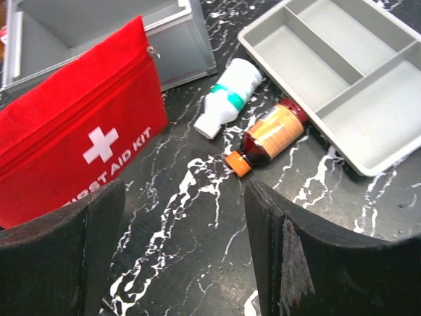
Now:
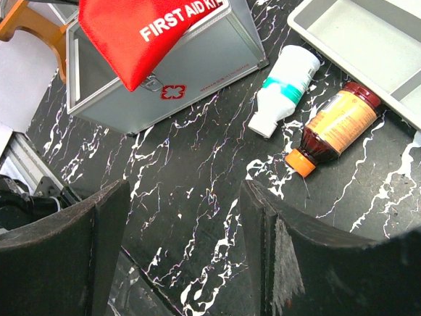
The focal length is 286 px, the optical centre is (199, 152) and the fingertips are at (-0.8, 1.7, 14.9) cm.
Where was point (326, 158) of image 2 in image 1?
[259, 161]
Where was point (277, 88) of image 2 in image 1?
[224, 95]
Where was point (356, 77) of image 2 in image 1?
[291, 95]
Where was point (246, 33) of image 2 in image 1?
[201, 40]
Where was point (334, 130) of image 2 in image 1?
[270, 137]
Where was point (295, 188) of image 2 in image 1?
[230, 187]
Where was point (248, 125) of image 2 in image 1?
[193, 126]
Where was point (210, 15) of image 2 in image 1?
[172, 17]
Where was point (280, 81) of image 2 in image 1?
[228, 89]
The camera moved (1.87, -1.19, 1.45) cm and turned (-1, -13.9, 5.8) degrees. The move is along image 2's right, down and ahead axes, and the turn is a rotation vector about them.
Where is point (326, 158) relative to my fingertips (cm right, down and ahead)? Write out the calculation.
In image 1: (259, 161)
Lens distortion: small
Corrected for the turn = (259, 161) rotated by (1, 13.9, -5.8) degrees = (337, 146)
Parallax in y = 146 - 158 = -12 px
Pixels from centre = 146 - 152 = -6 px
Depth = (focal length * move down - pixels from centre * move ahead) / parallax = (286 * (-1.19) - (-6) * 1.45) / (-12) = (-340.34 - (-8.7)) / (-12) = -331.64 / (-12) = 27.6 cm
Right of the camera = (x - centre x) * depth / focal length = (326 - 199) * 27.6 / 286 = 12.3 cm
Down from the camera = (y - centre y) * depth / focal length = (158 - 152) * 27.6 / 286 = 0.6 cm
From the fingertips = (right, down, depth) - fingertips = (12.3, 0.6, 27.6) - (-0.8, 1.7, 14.9) = (13.1, -1.1, 12.7) cm
Would closing now pinch that exact spot? no
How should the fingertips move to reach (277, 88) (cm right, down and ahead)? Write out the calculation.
In image 1: (224, 95)
Lens distortion: small
Corrected for the turn = (224, 95) rotated by (1, 13.9, -5.8) degrees = (290, 81)
Parallax in x = 290 - 277 = 13 px
Pixels from centre = 290 - 199 = 91 px
Depth = (focal length * move right - pixels from centre * move ahead) / parallax = (286 * 1.87 - 91 * 1.45) / 13 = (534.82 - 131.95) / 13 = 402.87 / 13 = 31.0 cm
Right of the camera = (x - centre x) * depth / focal length = (277 - 199) * 31.0 / 286 = 8.5 cm
Down from the camera = (y - centre y) * depth / focal length = (88 - 152) * 31.0 / 286 = -6.9 cm
From the fingertips = (right, down, depth) - fingertips = (8.5, -6.9, 31.0) - (-0.8, 1.7, 14.9) = (9.3, -8.6, 16.1) cm
Would closing now pinch that exact spot? no
